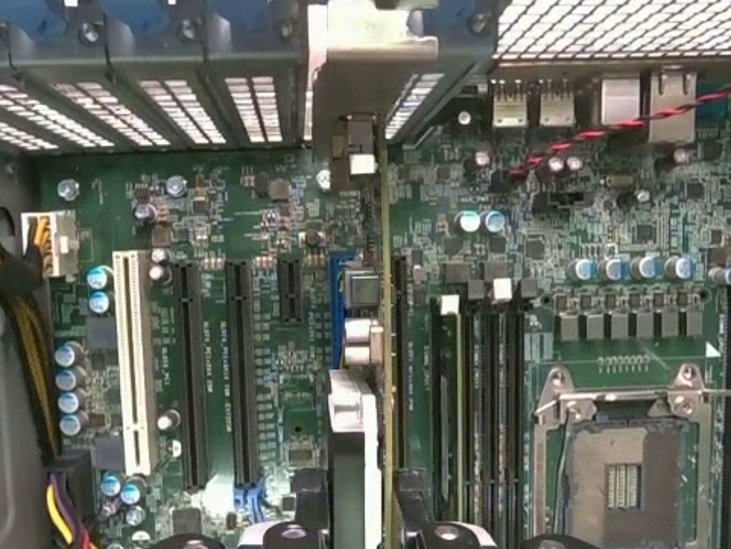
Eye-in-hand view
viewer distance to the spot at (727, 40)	19.7 centimetres
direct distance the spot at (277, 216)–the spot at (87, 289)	8.0 centimetres
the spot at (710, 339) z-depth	25.6 centimetres
